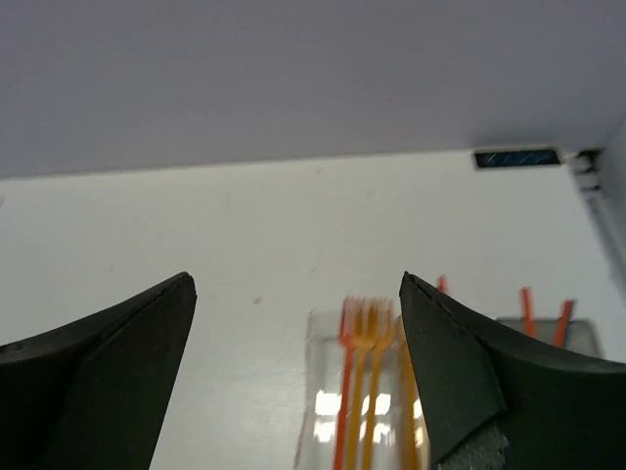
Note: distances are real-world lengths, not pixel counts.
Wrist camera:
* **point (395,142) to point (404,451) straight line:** 37.1 centimetres
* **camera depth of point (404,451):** 34.0 centimetres
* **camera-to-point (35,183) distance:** 61.5 centimetres
